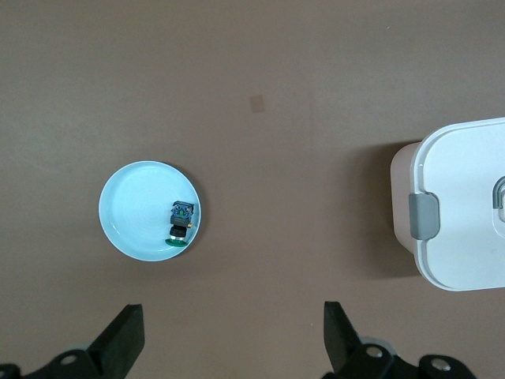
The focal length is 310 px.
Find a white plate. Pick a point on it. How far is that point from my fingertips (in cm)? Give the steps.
Where the fingertips would meet: pixel (235, 308), depth: about 16.4 cm
White plate: pixel (139, 195), depth: about 56.2 cm
Forward = object depth - fingertip depth = 56.2 - 16.4 = 39.8 cm
Right of the fingertips: about -20.3 cm
Down from the fingertips: about -5.8 cm
Straight-line distance = sqrt(forward^2 + right^2 + down^2) = sqrt(39.8^2 + (-20.3)^2 + (-5.8)^2) = 45.1 cm
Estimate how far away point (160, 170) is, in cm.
55.5
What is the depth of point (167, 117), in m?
0.547
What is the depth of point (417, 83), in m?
0.541
